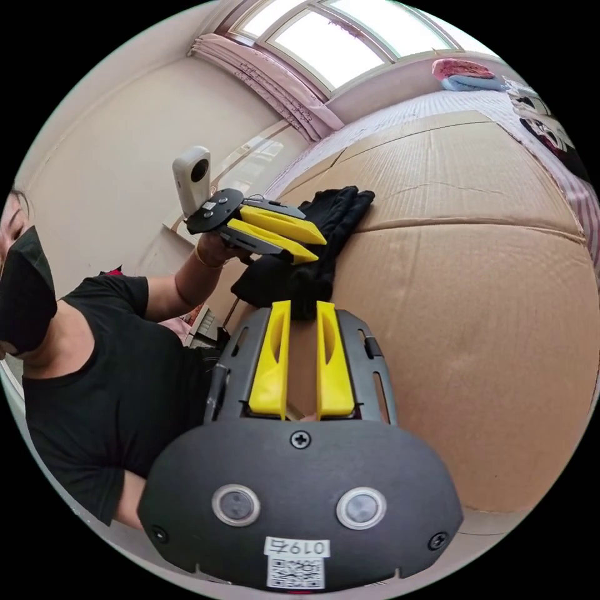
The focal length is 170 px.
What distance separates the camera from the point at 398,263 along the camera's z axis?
0.236 m

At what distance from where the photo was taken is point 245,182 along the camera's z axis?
1.941m

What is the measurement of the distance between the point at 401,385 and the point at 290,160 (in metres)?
3.200

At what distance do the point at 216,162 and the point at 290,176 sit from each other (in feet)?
3.641

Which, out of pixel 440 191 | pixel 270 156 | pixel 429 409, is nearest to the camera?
pixel 429 409

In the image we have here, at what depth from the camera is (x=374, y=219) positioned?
1.057ft

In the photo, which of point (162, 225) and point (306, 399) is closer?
point (306, 399)

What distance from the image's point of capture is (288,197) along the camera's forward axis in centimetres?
104.7

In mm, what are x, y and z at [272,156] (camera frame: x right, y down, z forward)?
(-450, -2255, 2100)

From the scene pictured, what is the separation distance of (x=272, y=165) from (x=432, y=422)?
9.910 feet

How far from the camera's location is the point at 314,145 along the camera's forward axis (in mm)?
2101

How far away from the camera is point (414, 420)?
133 millimetres

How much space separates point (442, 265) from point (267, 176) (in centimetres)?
269.3

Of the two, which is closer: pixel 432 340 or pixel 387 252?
pixel 432 340

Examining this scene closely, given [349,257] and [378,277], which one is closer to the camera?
[378,277]

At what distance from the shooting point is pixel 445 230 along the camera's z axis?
197 mm

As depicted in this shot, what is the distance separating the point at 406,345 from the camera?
7.02 inches

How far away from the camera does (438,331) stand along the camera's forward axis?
0.519 feet

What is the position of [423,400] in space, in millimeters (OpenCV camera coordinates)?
(124, 98, 137)

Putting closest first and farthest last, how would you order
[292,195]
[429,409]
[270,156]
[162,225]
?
[429,409] < [292,195] < [162,225] < [270,156]

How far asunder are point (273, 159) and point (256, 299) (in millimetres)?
2805

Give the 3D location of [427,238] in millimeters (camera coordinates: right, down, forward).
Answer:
(191, -100, 215)

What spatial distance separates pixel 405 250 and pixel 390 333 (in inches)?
5.24
